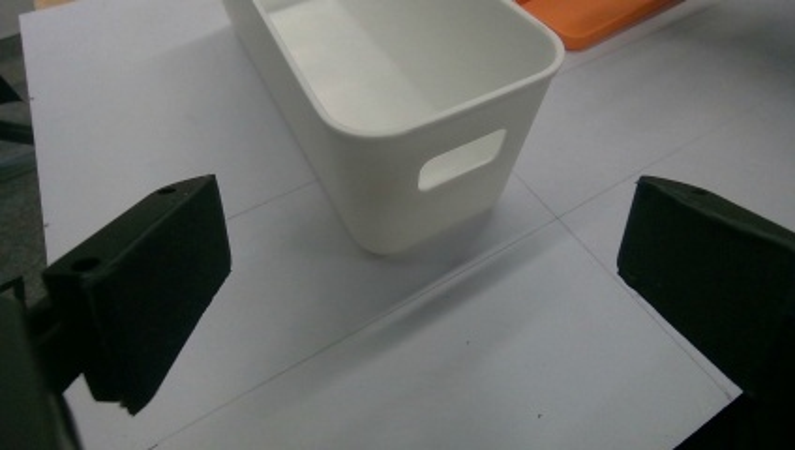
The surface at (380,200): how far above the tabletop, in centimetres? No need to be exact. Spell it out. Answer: six centimetres
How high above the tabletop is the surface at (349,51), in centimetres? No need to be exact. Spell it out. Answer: zero centimetres
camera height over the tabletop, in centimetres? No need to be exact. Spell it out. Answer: nineteen centimetres
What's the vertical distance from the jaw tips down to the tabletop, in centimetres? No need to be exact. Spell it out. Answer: ten centimetres
